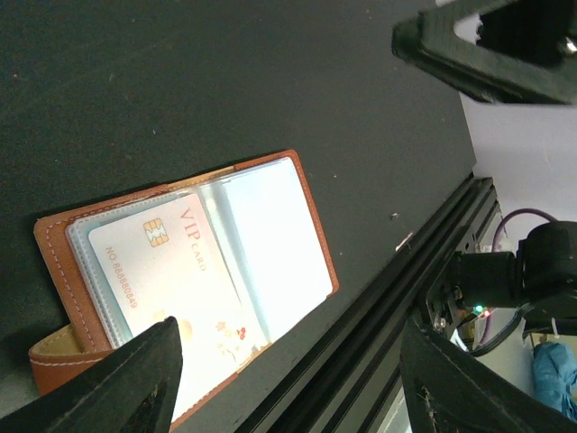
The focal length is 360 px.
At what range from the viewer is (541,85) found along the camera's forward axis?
0.504ft

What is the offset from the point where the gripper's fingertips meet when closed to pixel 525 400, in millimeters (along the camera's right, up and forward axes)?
(37, 4, -40)

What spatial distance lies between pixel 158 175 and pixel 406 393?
0.458 feet

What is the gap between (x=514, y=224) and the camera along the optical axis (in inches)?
25.41

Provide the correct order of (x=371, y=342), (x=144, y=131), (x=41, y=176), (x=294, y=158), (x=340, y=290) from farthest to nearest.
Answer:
(x=371, y=342)
(x=340, y=290)
(x=294, y=158)
(x=144, y=131)
(x=41, y=176)

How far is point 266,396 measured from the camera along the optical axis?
20.0 centimetres

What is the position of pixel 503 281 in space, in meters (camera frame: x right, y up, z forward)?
(0.218, -0.064, 0.358)

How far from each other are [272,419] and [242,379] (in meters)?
0.04

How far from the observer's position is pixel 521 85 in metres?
0.15

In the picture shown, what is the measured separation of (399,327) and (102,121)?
0.937 ft

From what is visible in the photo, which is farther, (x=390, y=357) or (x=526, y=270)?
(x=526, y=270)

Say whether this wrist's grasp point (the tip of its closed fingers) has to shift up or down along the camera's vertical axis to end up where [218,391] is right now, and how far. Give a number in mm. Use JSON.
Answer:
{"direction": "down", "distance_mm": 51}

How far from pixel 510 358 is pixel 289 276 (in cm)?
54.3

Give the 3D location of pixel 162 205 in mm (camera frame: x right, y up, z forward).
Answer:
(-58, 7, 163)

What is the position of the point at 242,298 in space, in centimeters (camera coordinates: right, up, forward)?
(-2.5, -4.2, 18.7)

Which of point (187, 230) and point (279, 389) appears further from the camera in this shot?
point (279, 389)

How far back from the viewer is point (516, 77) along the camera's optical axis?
15.4 cm

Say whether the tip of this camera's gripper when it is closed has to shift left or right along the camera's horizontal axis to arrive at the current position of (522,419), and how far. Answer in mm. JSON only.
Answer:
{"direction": "right", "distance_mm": 33}

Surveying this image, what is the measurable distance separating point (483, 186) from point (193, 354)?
573 mm

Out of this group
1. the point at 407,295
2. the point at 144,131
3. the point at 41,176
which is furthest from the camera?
the point at 407,295

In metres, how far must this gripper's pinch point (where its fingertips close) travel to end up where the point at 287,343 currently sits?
0.13

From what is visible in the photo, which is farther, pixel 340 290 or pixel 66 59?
pixel 340 290

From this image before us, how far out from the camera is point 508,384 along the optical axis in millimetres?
61

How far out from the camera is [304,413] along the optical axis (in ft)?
0.74

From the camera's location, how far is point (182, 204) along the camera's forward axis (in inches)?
6.69

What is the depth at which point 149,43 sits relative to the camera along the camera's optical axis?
6.90 inches

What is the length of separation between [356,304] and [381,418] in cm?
9.1
